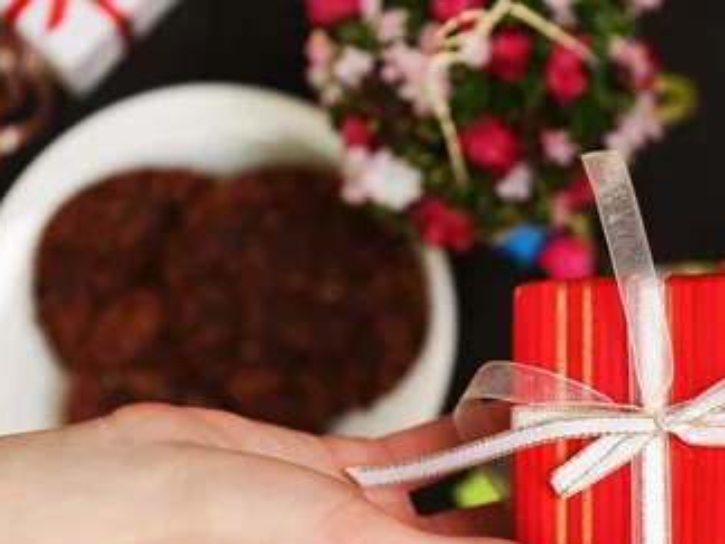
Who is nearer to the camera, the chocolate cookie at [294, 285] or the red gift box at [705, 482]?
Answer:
The red gift box.
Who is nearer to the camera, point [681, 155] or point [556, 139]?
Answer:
Point [556, 139].
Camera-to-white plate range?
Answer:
~66 cm.
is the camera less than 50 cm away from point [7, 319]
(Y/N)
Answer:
N.
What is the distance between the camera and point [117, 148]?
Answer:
~66 cm.
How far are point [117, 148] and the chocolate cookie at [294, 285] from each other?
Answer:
~8 cm.
